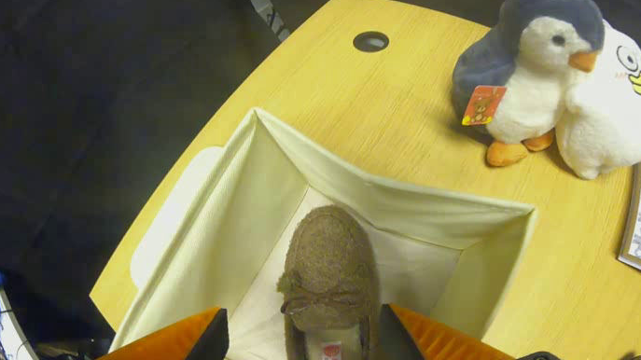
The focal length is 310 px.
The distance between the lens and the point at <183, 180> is sixteen inches.
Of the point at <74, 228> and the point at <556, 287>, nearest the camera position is the point at <556, 287>.
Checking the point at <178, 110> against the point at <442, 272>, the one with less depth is the point at <442, 272>.
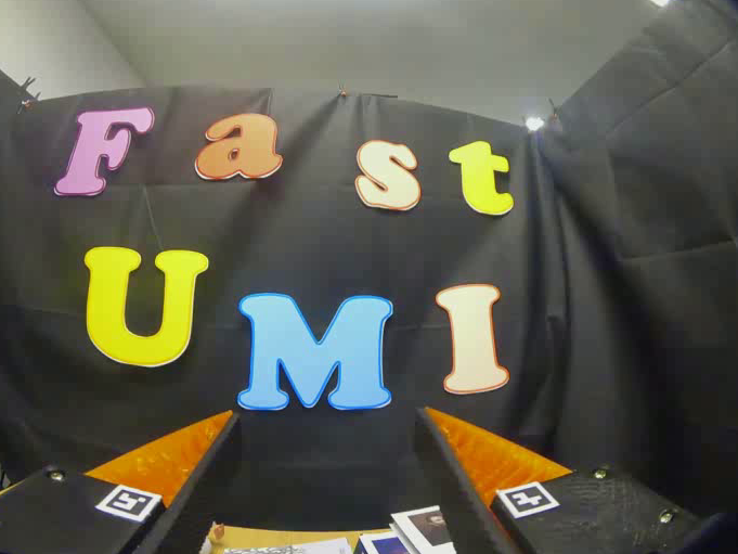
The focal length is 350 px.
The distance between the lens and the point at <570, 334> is twenty-nine inches.
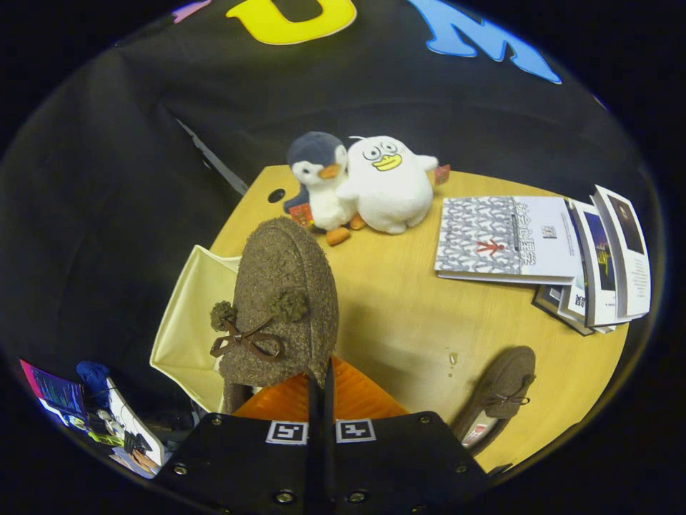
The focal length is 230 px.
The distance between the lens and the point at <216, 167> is thirty-four inches.
